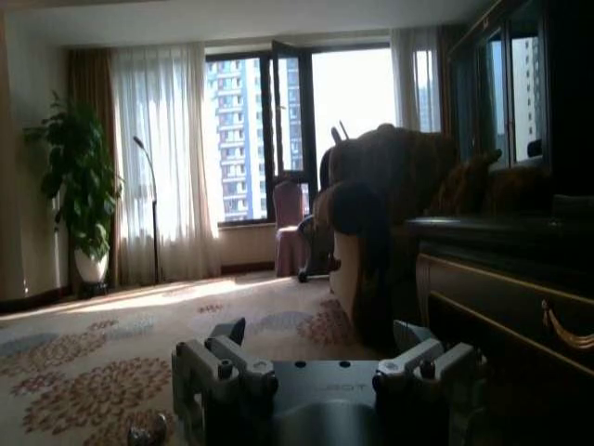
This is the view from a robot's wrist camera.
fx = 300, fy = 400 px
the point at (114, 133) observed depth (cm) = 385
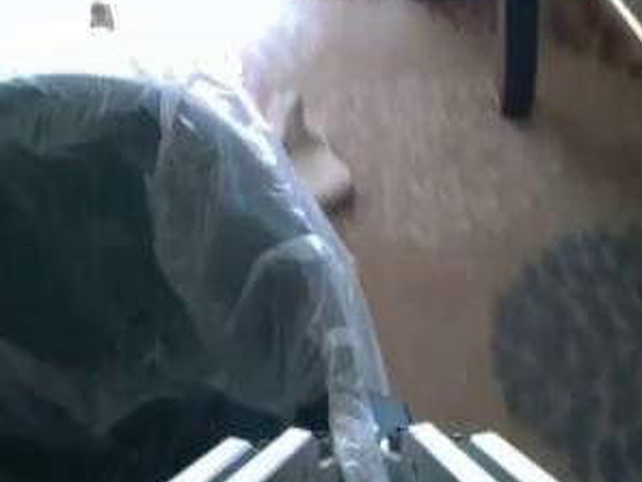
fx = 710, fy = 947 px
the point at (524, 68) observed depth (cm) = 107
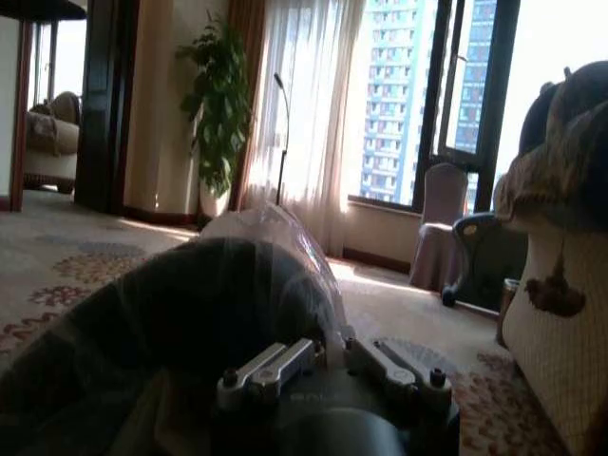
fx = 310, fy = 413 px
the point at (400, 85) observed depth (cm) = 335
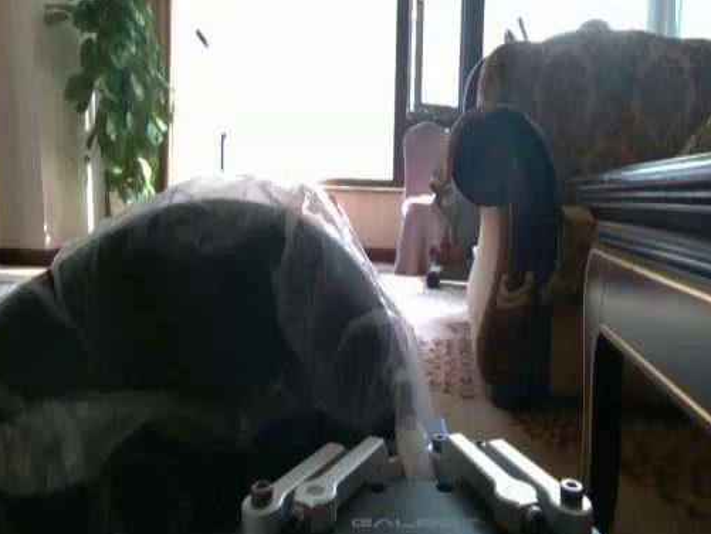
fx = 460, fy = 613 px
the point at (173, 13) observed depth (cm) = 407
